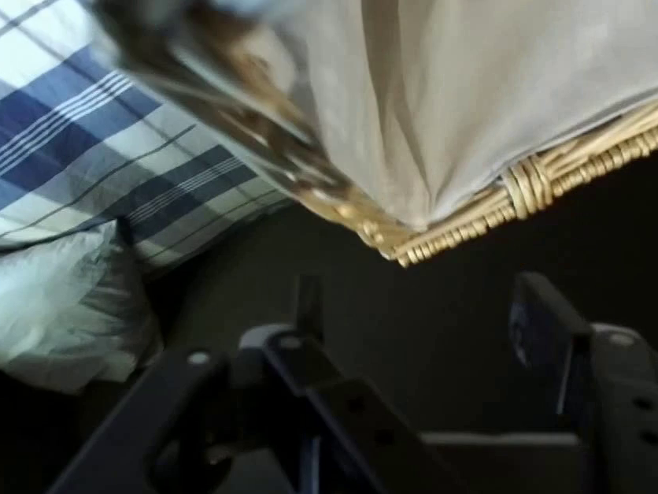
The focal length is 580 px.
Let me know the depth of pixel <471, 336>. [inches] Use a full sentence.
In camera coordinates, pixel <471, 336> has a depth of 44.4 inches.
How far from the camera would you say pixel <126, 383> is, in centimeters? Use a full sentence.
Pixel <126, 383> lies at roughly 150.5 centimeters from the camera.
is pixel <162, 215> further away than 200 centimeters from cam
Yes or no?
No
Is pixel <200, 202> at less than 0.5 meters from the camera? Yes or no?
No
